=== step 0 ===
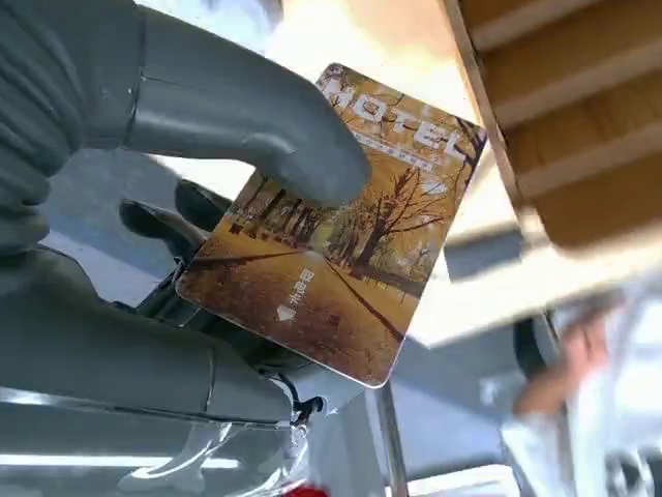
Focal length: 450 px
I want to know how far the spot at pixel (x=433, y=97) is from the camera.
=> Approx. 0.275 m.
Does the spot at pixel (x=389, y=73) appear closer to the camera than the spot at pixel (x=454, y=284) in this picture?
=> Yes.
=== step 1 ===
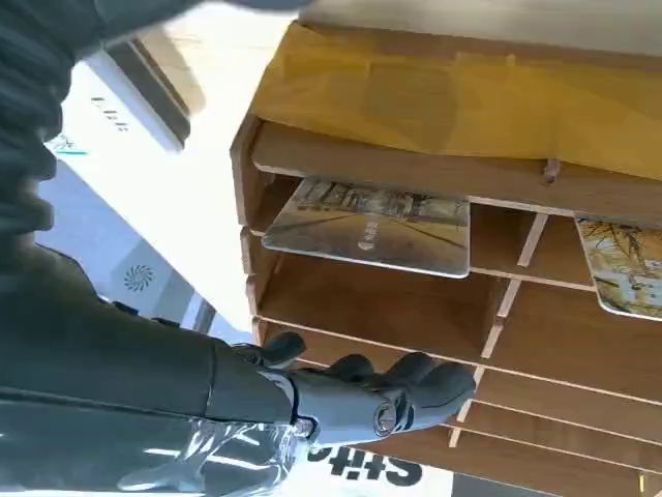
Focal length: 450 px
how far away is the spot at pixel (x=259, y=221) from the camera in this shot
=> Approx. 0.176 m.
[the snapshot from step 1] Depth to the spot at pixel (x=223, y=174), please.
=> Approx. 0.310 m.
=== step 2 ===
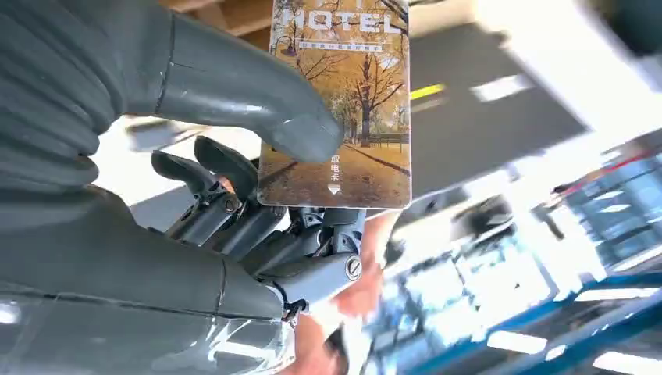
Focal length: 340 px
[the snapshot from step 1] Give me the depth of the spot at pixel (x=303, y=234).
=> Approx. 0.124 m.
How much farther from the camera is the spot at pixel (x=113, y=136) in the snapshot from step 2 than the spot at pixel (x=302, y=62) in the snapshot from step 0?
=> 0.227 m.
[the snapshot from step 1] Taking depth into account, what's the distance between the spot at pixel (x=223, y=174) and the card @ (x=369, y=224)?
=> Approx. 0.204 m.
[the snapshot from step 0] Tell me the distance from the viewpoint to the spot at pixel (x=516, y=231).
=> Approx. 0.396 m.
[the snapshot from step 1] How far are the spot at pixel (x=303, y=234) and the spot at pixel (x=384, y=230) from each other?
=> Approx. 0.023 m.
